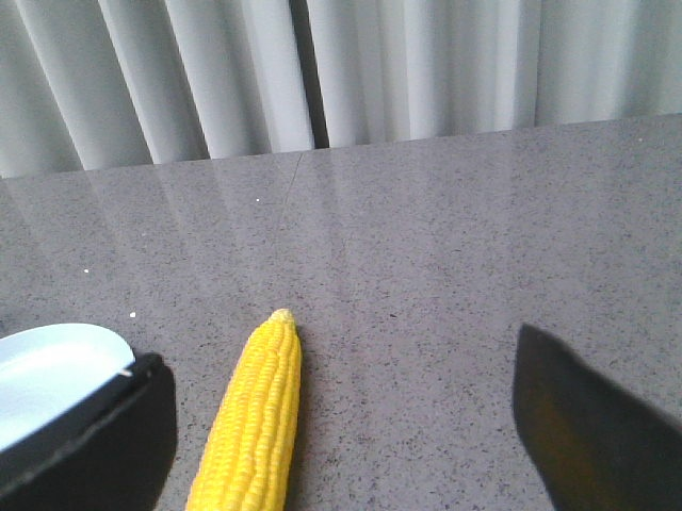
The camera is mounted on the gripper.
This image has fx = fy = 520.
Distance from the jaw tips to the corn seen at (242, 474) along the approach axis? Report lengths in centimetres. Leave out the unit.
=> 11.4
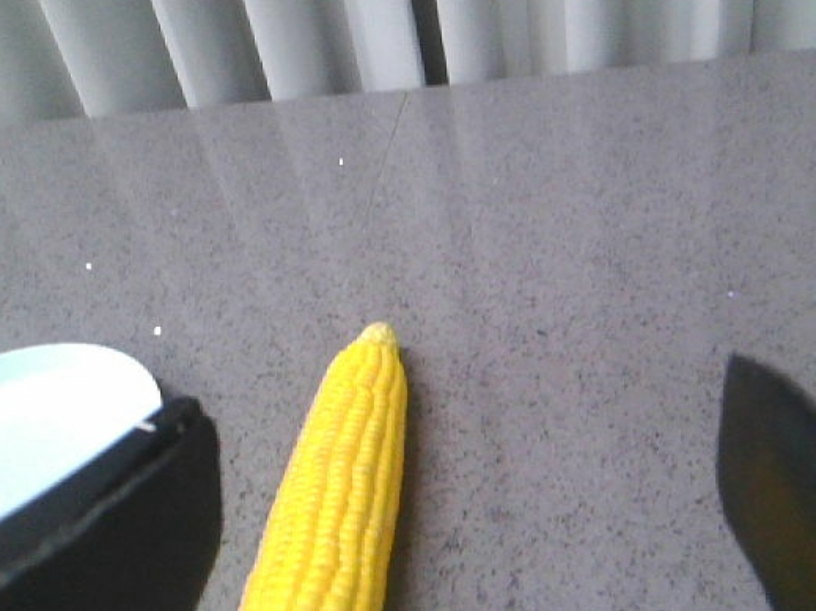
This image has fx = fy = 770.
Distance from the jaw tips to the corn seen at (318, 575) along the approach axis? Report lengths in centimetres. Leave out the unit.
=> 11.3
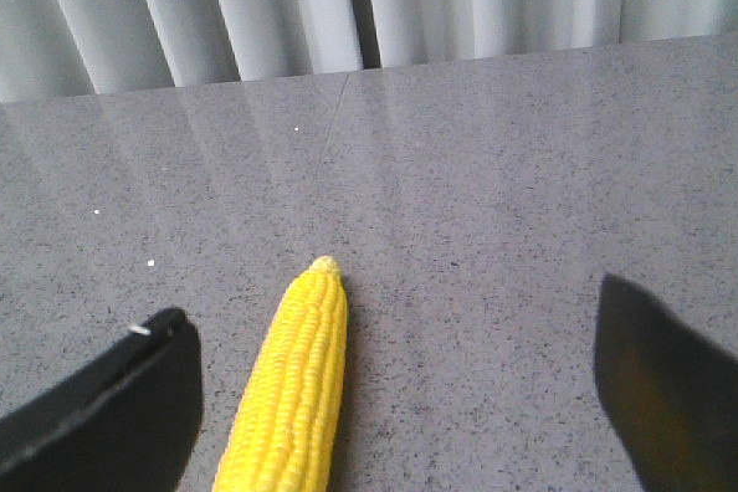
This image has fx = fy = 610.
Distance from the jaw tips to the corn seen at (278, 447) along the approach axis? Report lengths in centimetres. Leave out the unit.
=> 11.4
